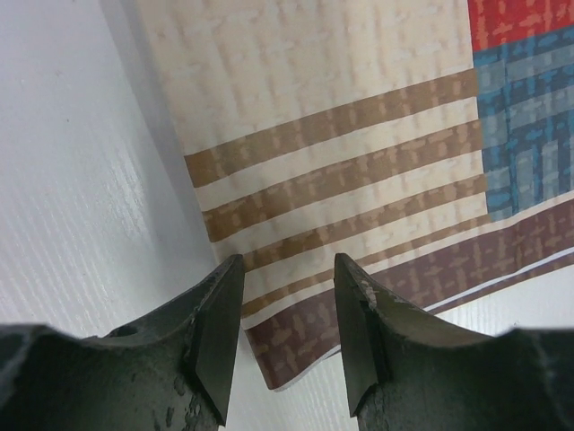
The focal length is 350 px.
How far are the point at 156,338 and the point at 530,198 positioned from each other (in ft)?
0.613

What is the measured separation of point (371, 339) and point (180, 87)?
10.6 cm

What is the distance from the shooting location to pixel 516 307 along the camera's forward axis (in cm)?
19.9

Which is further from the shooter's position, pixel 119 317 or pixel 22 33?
pixel 119 317

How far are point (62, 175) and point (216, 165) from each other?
0.056m

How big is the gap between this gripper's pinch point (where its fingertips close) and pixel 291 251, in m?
0.006

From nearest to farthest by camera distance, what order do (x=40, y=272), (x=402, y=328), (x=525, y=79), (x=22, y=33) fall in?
1. (x=402, y=328)
2. (x=22, y=33)
3. (x=40, y=272)
4. (x=525, y=79)

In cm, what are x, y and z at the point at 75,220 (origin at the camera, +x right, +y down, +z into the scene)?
(-8.3, 0.2, 13.2)

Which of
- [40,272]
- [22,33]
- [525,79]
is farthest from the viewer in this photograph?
[525,79]

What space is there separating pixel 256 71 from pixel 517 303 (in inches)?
7.45

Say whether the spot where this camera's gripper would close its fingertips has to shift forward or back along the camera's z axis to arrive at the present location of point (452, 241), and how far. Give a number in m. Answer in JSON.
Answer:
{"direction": "forward", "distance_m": 0.023}

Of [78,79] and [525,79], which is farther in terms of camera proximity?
[525,79]

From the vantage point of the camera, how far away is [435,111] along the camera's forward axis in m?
0.152

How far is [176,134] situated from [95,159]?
3.1 cm

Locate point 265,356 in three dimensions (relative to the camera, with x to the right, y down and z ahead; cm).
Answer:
(-1.2, 6.5, 16.1)

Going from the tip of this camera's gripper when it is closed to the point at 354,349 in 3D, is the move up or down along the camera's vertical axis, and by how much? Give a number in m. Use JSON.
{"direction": "down", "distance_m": 0.019}

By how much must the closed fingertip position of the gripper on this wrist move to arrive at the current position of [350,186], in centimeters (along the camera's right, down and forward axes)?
(2.7, -3.2, 0.3)

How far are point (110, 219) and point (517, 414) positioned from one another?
0.138m

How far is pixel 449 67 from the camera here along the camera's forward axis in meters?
0.148

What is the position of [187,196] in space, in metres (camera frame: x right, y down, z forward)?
(-0.042, -0.007, 0.140)

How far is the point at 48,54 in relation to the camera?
11.6 centimetres

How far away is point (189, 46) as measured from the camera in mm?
124

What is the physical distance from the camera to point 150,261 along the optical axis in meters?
0.143

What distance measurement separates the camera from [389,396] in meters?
0.068

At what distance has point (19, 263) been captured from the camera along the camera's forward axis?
0.433 feet

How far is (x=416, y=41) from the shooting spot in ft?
0.464

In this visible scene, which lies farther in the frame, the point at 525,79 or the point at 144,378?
the point at 525,79
